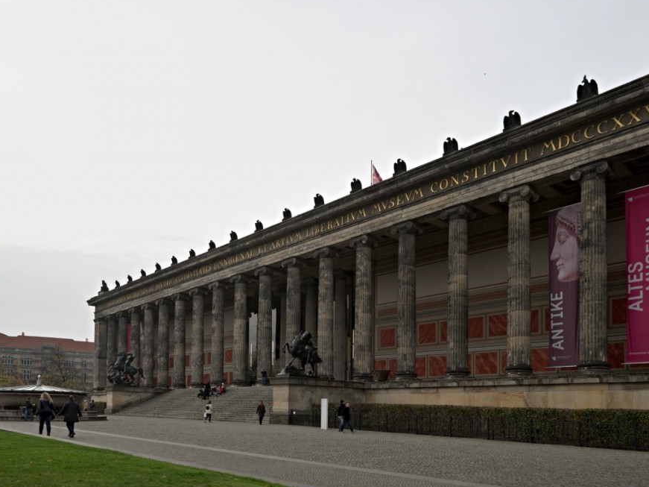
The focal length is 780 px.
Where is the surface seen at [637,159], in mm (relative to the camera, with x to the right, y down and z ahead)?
(13480, -3627, 33701)

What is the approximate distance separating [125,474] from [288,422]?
25213 millimetres

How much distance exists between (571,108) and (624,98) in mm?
2515

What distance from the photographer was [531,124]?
35.3 metres

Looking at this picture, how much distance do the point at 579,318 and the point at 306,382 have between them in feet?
48.0

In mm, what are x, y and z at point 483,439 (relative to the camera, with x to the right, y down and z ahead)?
(5909, 7298, 29047)

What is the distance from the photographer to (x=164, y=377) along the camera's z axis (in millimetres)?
70563

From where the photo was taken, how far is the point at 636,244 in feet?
102

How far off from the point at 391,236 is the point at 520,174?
10.8 metres

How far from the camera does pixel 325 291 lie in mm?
49062

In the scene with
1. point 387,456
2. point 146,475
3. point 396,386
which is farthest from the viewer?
point 396,386

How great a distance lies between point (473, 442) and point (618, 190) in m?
17.4

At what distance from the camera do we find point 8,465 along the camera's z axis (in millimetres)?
15668

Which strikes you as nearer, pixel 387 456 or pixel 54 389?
pixel 387 456

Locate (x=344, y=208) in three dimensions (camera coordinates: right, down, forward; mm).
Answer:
(1226, -2137, 47521)

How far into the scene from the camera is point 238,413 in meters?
45.8

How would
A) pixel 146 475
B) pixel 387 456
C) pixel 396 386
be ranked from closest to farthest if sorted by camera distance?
1. pixel 146 475
2. pixel 387 456
3. pixel 396 386

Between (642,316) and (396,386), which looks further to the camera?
(396,386)

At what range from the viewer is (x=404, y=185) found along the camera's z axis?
42560 mm

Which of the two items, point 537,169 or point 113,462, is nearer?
point 113,462

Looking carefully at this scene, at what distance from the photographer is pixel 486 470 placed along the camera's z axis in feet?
57.2

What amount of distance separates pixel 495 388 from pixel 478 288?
37.1 ft

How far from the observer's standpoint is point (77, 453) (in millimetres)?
18844
